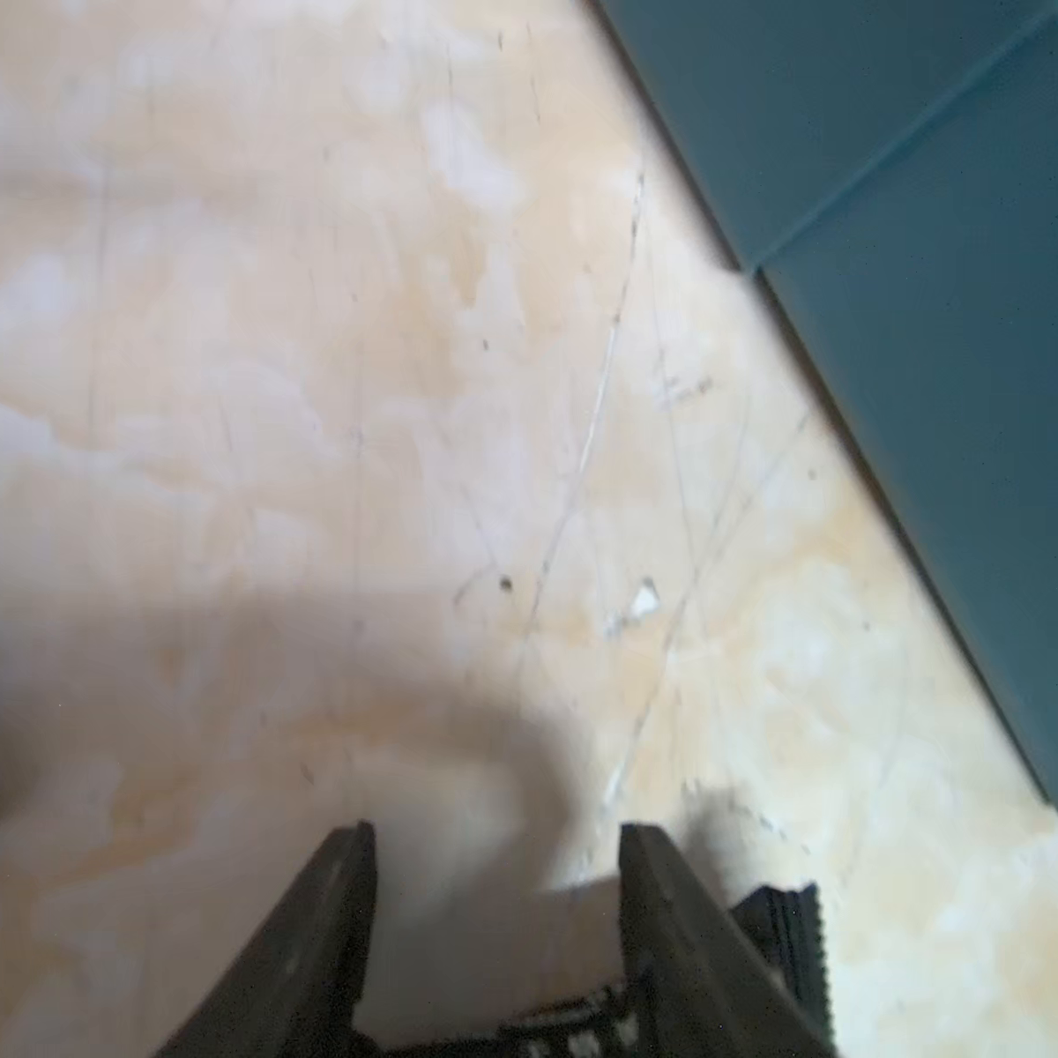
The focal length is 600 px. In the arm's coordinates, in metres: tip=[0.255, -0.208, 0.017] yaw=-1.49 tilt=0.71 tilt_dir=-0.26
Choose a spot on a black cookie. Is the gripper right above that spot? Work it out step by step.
Black cookie: pixel (779, 926)
Where the gripper would land: (476, 840)
Gap right in the picture ≈ 0.048 m
Gap up in the picture ≈ -0.011 m
Picture right, in the arm's axes = (cos(yaw), sin(yaw)) = (cos(-1.49), sin(-1.49)) = (0.081, -0.997)
Picture up, in the arm's axes = (-sin(yaw), cos(yaw)) = (0.997, 0.081)
Move = gap right * picture right + gap up * picture up = 0.048 * (0.081, -0.997) + (-0.011) * (0.997, 0.081) = (-0.007, -0.049) m
Target = tip + move = (0.255, -0.208) + (-0.007, -0.049) = (0.248, -0.257) m
Distance to move = sqrt((-0.007)^2 + (-0.049)^2) = 0.049 m
Lined up (within 0.02 m)? 0.049 >= 0.02, so no
